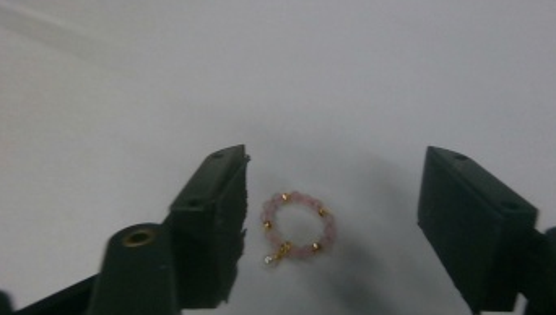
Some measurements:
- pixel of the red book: not in this picture
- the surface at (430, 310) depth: 4.5 inches
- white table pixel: (443, 57)
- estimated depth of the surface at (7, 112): 7.0 inches
